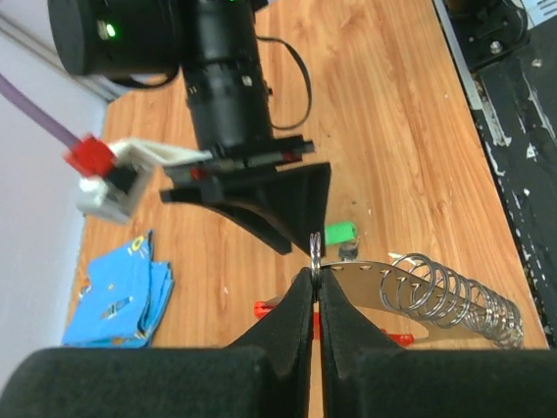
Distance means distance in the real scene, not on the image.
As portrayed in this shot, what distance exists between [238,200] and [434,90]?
13.25 inches

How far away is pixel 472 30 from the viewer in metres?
0.492

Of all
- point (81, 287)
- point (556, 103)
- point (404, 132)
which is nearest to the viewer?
point (556, 103)

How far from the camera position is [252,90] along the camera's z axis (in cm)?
29.2

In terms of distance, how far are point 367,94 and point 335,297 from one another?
491 mm

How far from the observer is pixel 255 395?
36mm

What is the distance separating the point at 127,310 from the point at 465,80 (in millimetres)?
551

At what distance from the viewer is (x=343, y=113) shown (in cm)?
57.1

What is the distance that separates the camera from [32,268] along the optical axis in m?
0.764

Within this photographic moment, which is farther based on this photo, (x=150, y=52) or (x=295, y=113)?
(x=295, y=113)

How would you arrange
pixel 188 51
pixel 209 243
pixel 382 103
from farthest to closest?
1. pixel 209 243
2. pixel 382 103
3. pixel 188 51

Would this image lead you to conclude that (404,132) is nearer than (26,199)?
Yes

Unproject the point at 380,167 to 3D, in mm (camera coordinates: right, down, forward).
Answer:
(124, -50, 502)

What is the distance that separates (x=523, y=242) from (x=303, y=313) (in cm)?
35.4

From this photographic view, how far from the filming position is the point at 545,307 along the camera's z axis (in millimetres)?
343

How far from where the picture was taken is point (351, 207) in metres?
0.503

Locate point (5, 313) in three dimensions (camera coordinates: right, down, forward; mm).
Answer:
(-430, 166, 703)

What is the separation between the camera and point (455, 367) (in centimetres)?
3.3

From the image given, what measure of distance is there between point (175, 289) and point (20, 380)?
61.0 centimetres

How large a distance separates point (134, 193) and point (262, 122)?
9.7cm

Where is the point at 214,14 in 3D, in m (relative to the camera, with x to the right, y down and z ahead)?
(-0.040, -0.124, 0.278)

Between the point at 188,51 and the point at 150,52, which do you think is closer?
the point at 150,52

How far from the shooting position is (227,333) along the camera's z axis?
53.8 centimetres
